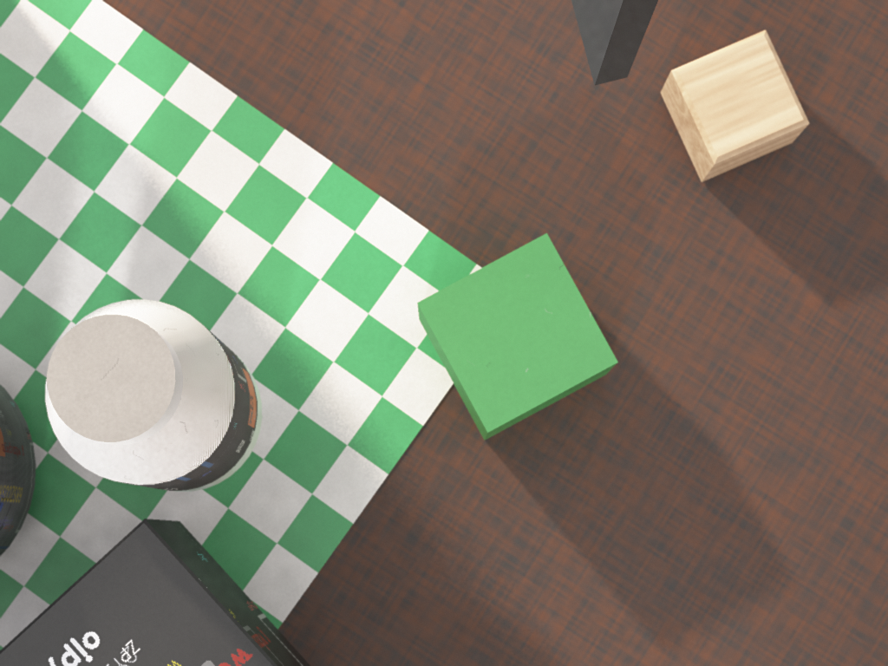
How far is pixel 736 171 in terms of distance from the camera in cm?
57.7

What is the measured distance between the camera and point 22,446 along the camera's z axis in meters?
0.545

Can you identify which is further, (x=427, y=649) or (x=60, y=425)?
(x=427, y=649)

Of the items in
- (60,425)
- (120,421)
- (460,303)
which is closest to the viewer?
(120,421)

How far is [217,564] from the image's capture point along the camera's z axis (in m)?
0.559

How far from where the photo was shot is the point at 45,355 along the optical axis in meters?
0.570

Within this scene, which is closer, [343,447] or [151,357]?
[151,357]

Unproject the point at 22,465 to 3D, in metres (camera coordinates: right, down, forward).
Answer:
(-0.120, 0.038, 0.543)

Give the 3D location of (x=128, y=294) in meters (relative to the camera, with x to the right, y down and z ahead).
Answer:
(-0.095, -0.012, 0.572)

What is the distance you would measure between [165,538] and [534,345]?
0.114 meters

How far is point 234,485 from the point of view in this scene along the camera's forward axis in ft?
1.857

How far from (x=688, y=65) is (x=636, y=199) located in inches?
1.83

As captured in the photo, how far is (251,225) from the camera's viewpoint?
0.574 m

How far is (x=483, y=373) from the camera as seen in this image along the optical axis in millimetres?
528

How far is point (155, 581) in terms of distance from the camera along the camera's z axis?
0.495 meters

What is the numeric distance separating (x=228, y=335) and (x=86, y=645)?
11.5 centimetres

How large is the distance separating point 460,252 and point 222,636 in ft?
0.477
